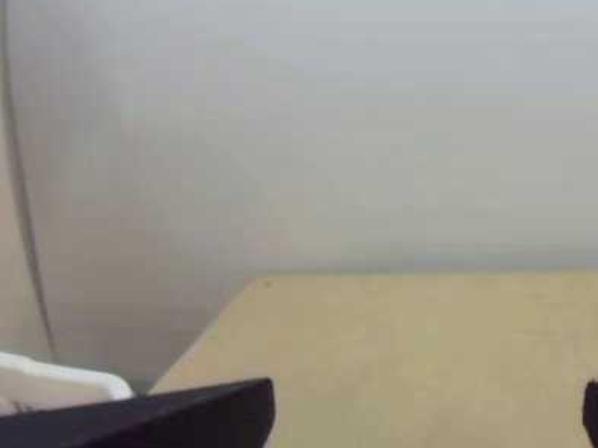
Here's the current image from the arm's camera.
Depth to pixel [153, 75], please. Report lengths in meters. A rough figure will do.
0.61 m
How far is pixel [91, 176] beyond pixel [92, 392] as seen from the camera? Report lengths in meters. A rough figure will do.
0.30 m
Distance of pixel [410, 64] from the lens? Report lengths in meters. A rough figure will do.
0.53 m
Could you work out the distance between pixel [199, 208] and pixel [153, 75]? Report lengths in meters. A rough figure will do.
0.17 m
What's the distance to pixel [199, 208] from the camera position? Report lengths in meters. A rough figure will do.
0.64 m
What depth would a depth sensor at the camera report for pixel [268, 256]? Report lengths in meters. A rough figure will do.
0.62 m
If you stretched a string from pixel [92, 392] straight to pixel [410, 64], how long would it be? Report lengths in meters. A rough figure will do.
0.43 m
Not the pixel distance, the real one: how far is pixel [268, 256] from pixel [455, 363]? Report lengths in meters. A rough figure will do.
0.33 m
